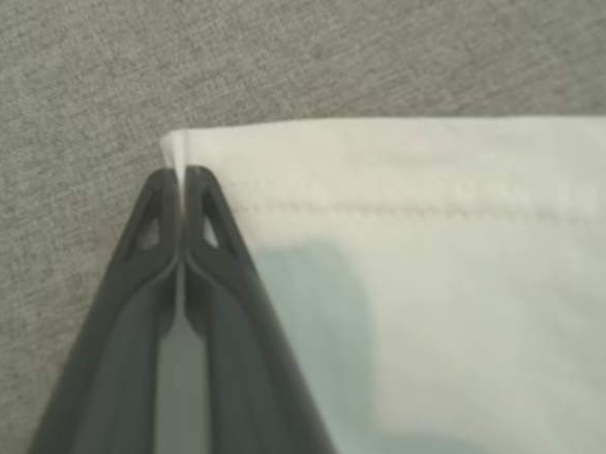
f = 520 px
The straight-line distance between the white sleeve located at (541, 266) and the spot at (573, 322) is 0.4 inches.
The straight-line distance between the spot at (310, 98) and the spot at (26, 378) is 3.1 inches.
The straight-line distance between the spot at (595, 263) and the spot at (395, 229) is 1.3 inches.
